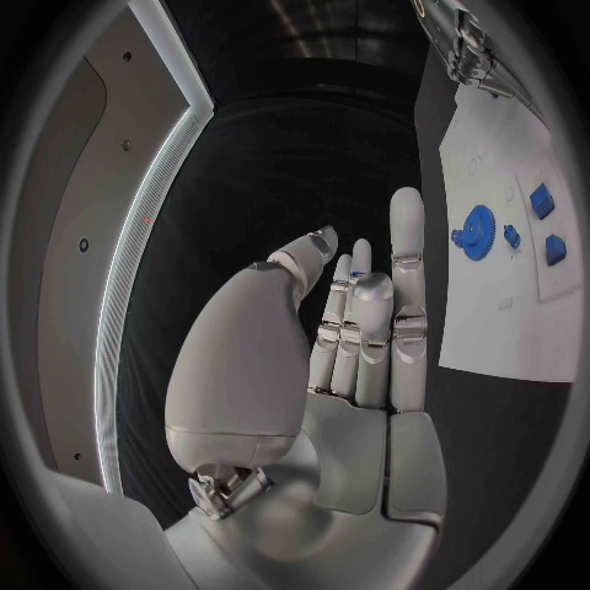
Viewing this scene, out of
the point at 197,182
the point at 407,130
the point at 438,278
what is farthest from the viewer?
the point at 197,182

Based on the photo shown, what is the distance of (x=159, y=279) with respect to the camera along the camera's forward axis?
0.833m

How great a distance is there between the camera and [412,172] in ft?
1.892

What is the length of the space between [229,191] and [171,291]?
553 millimetres

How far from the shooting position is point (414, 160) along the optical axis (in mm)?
579

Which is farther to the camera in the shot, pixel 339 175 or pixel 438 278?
pixel 339 175

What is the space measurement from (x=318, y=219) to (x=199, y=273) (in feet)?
1.986

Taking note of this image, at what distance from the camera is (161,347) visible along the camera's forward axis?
741mm

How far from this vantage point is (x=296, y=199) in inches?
27.22

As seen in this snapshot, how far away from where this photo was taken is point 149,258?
905 millimetres

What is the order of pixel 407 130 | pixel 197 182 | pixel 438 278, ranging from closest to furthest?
pixel 438 278
pixel 407 130
pixel 197 182

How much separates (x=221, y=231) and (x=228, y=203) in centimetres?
13.7

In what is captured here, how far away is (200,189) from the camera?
0.877m

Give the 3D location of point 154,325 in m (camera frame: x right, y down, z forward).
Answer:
(-0.852, 0.143, 0.781)

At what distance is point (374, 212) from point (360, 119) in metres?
0.517

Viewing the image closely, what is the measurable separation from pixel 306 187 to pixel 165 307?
91.1cm

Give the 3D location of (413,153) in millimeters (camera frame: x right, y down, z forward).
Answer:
(571, -557, 584)

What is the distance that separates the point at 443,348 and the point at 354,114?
1.027 metres

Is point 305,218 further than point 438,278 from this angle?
Yes

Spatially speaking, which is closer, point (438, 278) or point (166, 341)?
point (438, 278)

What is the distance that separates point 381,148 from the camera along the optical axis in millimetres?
636

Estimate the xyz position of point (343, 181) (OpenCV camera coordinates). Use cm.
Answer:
(20.5, -40.1, 65.4)

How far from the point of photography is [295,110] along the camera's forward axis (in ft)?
2.666
